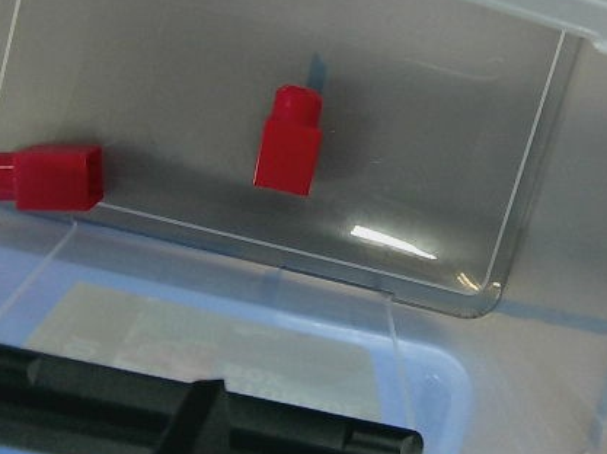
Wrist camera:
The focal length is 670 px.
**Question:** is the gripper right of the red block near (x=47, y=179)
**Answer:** yes

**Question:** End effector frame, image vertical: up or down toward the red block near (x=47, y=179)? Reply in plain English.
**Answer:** For the fingers to point right at the red block near (x=47, y=179), the wrist-cam view says move up.

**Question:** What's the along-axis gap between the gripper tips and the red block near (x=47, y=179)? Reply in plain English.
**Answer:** Moving straight along its axis, the tool tip reaches the level of the red block near (x=47, y=179) after 189 millimeters.

